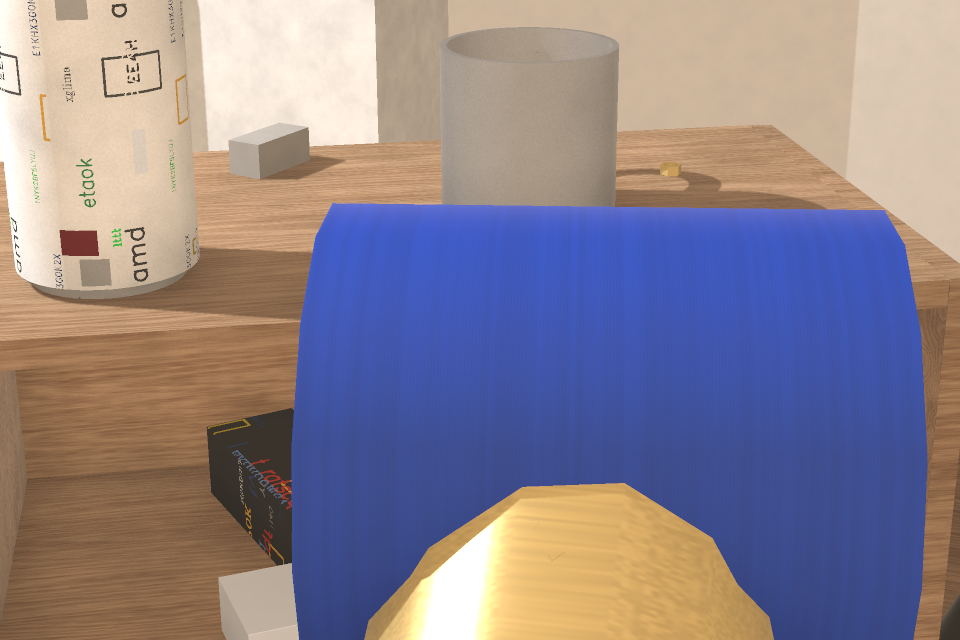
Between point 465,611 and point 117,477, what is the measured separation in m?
0.70

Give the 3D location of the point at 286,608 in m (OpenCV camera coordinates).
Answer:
(-0.088, 0.131, 0.757)

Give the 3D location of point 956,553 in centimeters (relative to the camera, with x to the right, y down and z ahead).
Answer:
(79.7, 39.1, 279.1)

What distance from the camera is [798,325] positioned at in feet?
0.96

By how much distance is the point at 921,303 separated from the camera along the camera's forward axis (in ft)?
2.31

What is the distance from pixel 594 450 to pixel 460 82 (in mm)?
477

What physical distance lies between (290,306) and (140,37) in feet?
0.40

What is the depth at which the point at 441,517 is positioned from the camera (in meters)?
0.29

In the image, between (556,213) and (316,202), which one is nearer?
(556,213)

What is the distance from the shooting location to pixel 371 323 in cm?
29.8

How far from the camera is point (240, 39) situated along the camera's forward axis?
8.378 feet

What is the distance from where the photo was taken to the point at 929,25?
370.9cm

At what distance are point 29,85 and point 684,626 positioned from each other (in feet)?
1.49

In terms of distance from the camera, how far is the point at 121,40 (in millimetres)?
648

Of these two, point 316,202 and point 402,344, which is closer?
point 402,344

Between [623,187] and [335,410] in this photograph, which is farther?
[623,187]

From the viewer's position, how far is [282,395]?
37.64 inches
